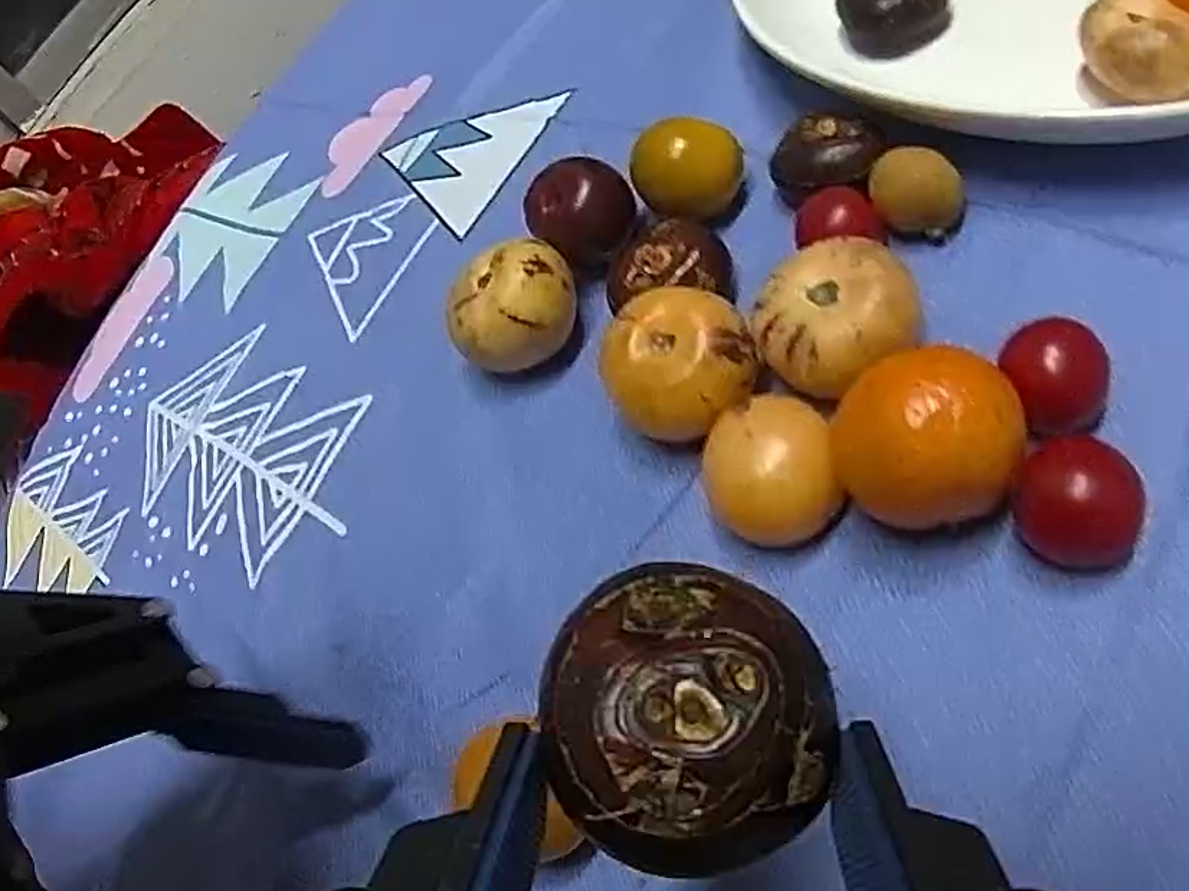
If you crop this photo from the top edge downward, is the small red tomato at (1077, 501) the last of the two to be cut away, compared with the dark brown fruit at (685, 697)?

no

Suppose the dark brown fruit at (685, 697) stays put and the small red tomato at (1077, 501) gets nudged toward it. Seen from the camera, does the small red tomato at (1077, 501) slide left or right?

left

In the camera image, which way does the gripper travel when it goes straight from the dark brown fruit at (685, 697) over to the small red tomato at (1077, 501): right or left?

right

